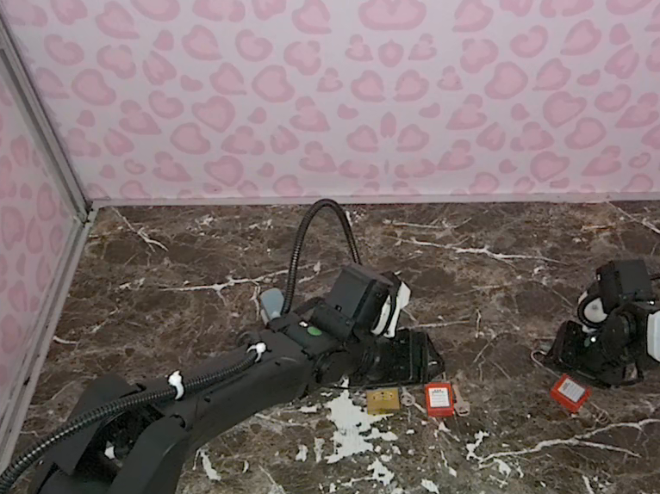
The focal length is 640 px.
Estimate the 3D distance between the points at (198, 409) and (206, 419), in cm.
1.5
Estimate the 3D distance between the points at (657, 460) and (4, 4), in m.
1.157
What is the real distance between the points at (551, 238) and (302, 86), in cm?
52.2
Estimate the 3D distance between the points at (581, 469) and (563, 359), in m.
0.160
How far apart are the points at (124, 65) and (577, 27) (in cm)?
72.2
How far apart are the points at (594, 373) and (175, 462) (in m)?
0.620
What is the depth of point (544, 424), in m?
0.939
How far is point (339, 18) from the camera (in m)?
0.992
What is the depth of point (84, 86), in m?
1.073
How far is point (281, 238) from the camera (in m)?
1.179
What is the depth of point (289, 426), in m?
0.939
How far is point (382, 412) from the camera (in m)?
0.949
